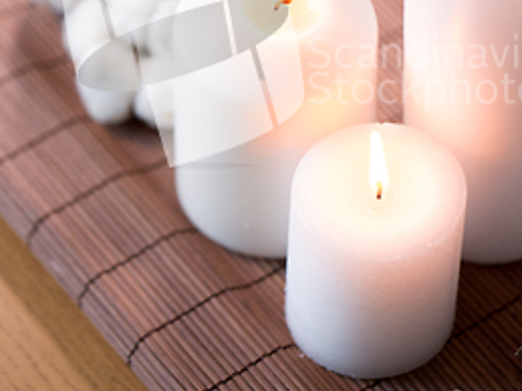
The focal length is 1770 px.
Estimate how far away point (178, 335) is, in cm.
68.3
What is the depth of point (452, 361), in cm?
67.5
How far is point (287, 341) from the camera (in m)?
0.684
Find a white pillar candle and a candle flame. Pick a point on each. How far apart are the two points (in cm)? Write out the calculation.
White pillar candle: at (498, 45), depth: about 63.6 cm
Candle flame: at (377, 166), depth: about 63.7 cm
Offset across the image: about 6.2 cm
Depth offset = 63.7 - 63.6 = 0.1 cm
Straight-line distance = sqrt(offset across the image^2 + depth offset^2) = sqrt(6.2^2 + 0.1^2) = 6.2 cm
